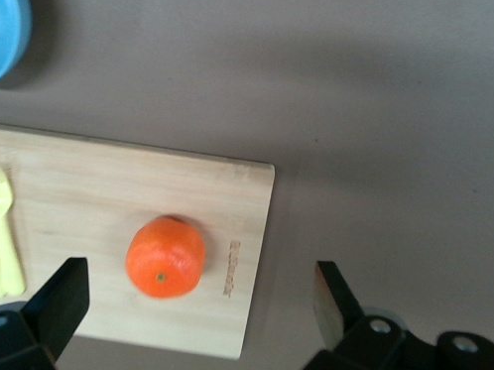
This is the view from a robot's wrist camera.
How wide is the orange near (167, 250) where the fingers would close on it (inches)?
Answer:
It's about 2.8 in across.
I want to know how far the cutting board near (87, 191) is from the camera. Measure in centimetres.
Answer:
It's roughly 38.4 cm from the lens.
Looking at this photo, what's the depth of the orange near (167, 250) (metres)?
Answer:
Looks like 0.341 m.
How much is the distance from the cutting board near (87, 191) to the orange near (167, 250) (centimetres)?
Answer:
Approximately 10.7 cm.
